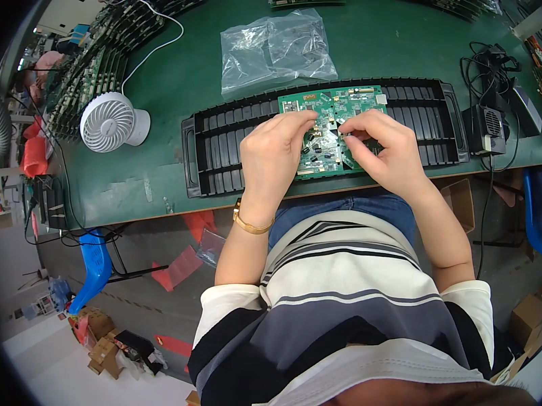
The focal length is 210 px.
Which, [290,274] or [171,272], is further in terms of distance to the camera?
[171,272]

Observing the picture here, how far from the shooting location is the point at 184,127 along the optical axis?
0.319 meters

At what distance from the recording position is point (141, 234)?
1.353 metres

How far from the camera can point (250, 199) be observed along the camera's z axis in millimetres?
235

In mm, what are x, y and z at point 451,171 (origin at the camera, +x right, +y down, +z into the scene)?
(276, -49, 230)

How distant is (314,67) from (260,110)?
0.109m

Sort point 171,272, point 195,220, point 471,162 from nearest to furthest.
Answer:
point 471,162, point 195,220, point 171,272

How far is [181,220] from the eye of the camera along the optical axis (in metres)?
1.230

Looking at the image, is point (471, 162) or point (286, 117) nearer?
point (286, 117)

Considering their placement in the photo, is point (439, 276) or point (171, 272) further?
point (171, 272)

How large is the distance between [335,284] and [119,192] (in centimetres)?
49.5

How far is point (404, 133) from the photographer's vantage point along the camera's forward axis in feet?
0.541

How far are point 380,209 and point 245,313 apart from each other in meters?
0.333

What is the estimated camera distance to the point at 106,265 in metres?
0.878

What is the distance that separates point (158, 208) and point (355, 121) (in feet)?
1.216

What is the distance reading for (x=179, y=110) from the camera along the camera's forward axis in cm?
33.6

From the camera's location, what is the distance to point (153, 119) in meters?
0.356

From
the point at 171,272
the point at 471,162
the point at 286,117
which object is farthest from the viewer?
the point at 171,272

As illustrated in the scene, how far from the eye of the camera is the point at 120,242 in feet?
4.648

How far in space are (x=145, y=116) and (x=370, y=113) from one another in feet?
1.313

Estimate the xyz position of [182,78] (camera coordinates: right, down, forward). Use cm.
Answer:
(-17.8, -24.1, 32.9)

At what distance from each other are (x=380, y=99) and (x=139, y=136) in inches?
16.82

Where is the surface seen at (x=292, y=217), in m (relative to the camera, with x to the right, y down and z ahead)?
(0.046, 0.030, 0.447)
